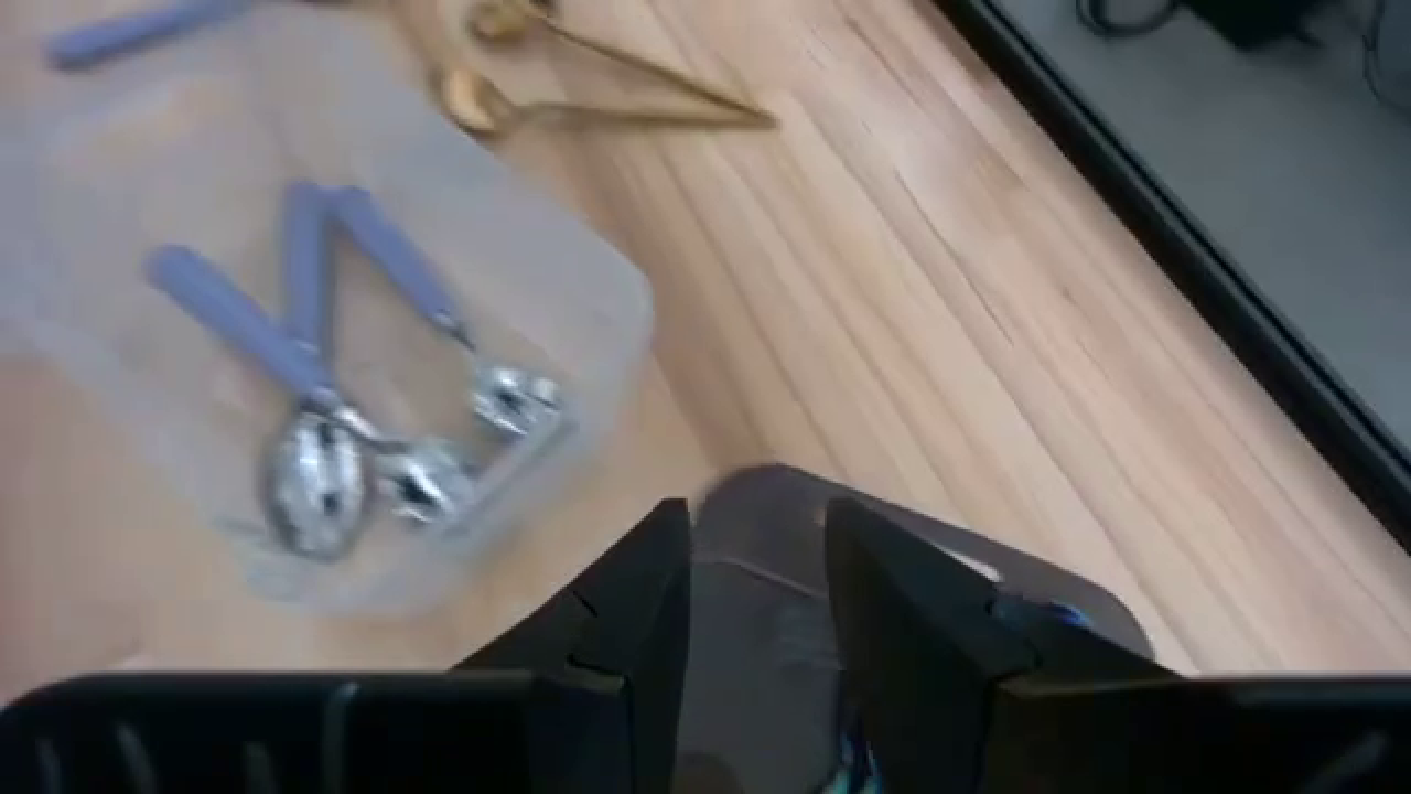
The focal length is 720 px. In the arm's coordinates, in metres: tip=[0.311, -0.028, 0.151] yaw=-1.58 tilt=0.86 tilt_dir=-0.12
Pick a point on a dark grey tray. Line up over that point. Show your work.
Dark grey tray: at (777, 512)
Where the gripper would land: (673, 674)
Gap right in the image ≈ 0.042 m
Gap up in the image ≈ 0.063 m
Image right, in the arm's axes = (cos(yaw), sin(yaw)) = (cos(-1.58), sin(-1.58)) = (-0.009, -1.000)
Image up, in the arm's axes = (-sin(yaw), cos(yaw)) = (1.000, -0.009)
Move = gap right * image right + gap up * image up = 0.042 * (-0.009, -1.000) + 0.063 * (1.000, -0.009) = (0.063, -0.043) m
Goal = tip + move = (0.311, -0.028) + (0.063, -0.043) = (0.374, -0.071) m
Length of the move = sqrt(0.063^2 + (-0.043)^2) = 0.076 m
Lined up before moving (within 0.02 m)? 0.076 >= 0.02, so no
